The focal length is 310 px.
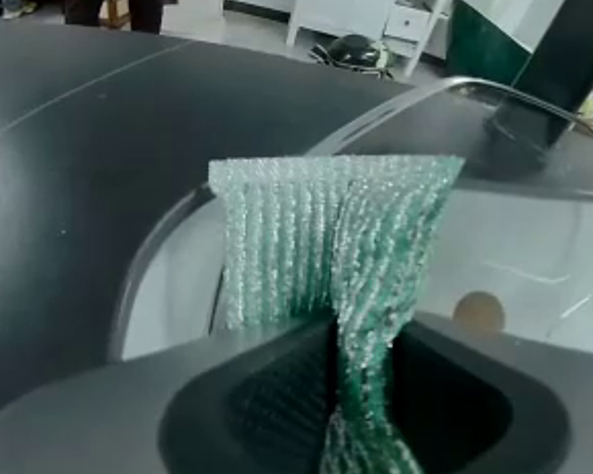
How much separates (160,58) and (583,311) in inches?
16.46

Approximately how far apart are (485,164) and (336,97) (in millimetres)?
96

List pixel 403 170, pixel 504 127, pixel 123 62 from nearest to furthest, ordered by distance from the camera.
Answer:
pixel 403 170 → pixel 123 62 → pixel 504 127

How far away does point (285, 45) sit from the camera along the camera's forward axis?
1.76 metres

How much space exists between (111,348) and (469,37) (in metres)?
2.42

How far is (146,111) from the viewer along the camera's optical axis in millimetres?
128

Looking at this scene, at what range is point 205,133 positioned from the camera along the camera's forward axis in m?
0.13

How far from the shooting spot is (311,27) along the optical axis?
170.5 centimetres

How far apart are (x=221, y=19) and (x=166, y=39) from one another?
1.76m

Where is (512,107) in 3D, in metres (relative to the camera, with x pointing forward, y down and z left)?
(0.162, -0.082, -0.144)

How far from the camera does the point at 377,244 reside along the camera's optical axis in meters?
0.10

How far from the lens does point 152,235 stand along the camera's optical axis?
4.00 inches

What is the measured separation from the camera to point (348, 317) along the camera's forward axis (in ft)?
0.33

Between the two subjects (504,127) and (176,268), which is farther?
(504,127)

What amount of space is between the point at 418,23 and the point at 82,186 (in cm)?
226.2

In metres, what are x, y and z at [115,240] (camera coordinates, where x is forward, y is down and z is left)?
(0.098, 0.003, 0.059)

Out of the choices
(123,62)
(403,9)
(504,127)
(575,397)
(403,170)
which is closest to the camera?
(575,397)

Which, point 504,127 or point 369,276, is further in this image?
point 504,127

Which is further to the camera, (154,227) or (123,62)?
(123,62)

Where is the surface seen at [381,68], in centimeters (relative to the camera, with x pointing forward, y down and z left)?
(160.2, -100.1, -49.1)

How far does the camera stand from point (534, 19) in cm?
182.9

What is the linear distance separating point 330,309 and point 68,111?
0.14m

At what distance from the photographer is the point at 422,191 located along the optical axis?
0.09 meters
